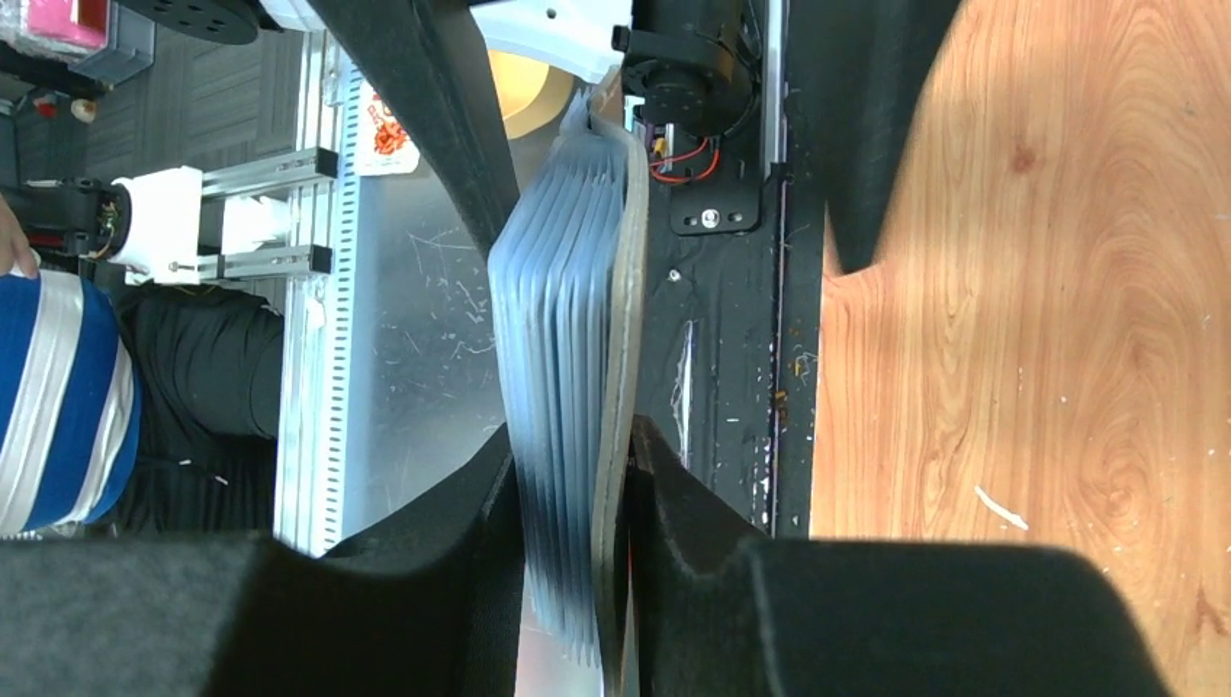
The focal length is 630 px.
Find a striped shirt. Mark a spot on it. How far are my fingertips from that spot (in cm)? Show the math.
Where the fingertips would meet: pixel (584, 427), depth ~ 14.9 cm
Striped shirt: pixel (70, 391), depth ~ 82.6 cm
Forward = object depth - fingertip depth = 82.6 - 14.9 = 67.7 cm
Right of the fingertips ~ -71.5 cm
Down from the fingertips ~ 4.2 cm
Distance = sqrt(forward**2 + right**2 + down**2) = sqrt(67.7**2 + (-71.5)**2 + 4.2**2) = 98.6 cm
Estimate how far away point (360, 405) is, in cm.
66.4
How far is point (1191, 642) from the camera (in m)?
0.322
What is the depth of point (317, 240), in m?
0.716
